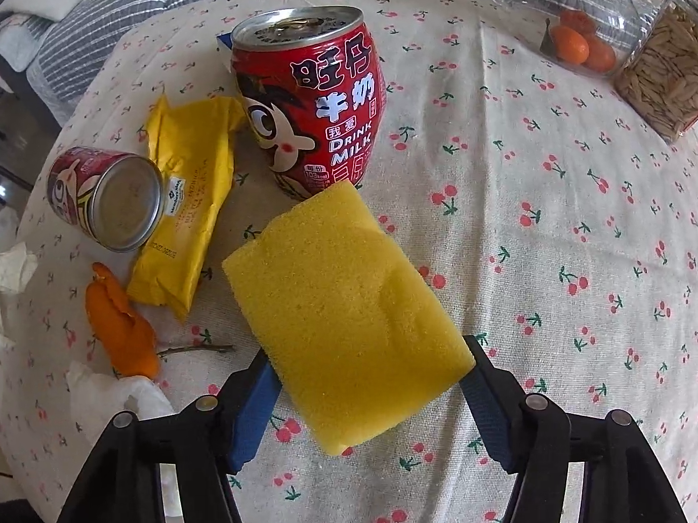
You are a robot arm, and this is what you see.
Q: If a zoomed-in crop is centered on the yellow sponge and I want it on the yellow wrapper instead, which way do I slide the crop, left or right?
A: left
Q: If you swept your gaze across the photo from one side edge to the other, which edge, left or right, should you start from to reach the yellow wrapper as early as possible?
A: left
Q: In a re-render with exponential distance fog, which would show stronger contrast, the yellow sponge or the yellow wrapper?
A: the yellow sponge
